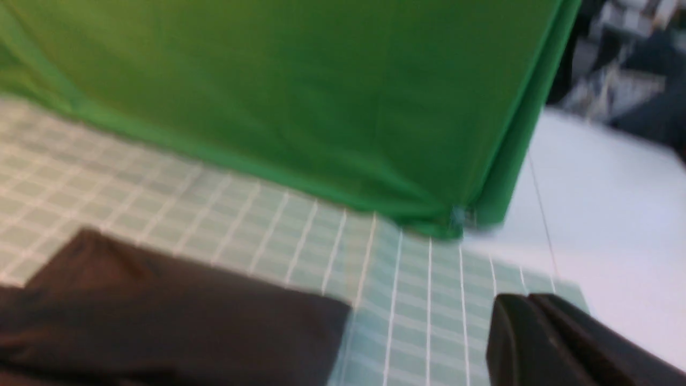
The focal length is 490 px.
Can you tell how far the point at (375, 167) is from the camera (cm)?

74 cm

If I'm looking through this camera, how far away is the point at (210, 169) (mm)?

779 mm

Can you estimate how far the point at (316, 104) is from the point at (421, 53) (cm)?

17 cm

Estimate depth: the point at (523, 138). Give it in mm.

663 mm

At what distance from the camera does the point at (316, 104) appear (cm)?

70 cm

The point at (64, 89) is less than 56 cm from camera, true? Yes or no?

no

